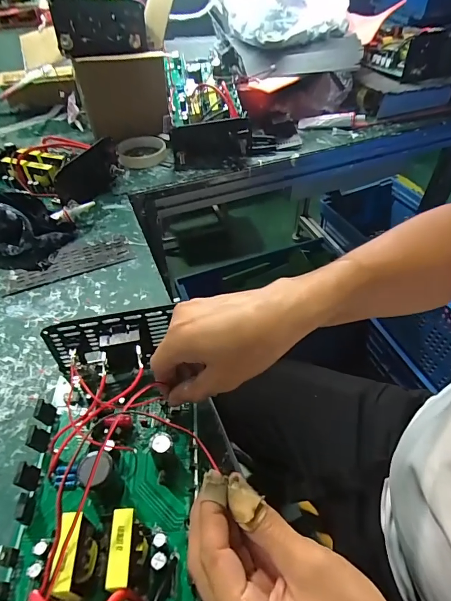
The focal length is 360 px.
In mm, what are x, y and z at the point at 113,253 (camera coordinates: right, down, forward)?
(-142, -60, 465)

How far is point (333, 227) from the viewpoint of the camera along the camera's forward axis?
136.7 cm

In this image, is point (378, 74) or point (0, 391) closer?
point (0, 391)

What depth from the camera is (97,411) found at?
0.285 meters

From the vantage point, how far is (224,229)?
1.665m

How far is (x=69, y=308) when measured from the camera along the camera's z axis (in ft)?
1.327

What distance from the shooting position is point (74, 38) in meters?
0.548

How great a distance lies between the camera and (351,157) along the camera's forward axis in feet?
2.250

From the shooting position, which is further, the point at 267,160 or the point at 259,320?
the point at 267,160

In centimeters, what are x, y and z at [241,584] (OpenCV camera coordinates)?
(0.8, 14.9, 19.1)

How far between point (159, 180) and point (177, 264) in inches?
37.19

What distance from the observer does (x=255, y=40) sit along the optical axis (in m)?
0.709

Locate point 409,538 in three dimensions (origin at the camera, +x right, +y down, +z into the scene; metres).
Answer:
(0.169, 0.218, 0.334)

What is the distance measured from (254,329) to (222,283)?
2.823ft

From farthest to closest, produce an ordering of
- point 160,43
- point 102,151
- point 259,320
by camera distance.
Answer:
point 160,43 > point 102,151 > point 259,320

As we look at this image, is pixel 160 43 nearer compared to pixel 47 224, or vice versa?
pixel 47 224

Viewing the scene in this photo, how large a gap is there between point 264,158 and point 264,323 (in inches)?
17.79

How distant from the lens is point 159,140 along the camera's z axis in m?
0.645

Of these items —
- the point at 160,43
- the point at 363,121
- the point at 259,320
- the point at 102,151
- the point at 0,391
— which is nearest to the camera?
the point at 259,320

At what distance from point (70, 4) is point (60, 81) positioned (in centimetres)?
24.2

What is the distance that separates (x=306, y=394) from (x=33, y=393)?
36.1 cm

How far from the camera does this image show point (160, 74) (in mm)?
568

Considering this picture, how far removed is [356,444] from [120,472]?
349mm
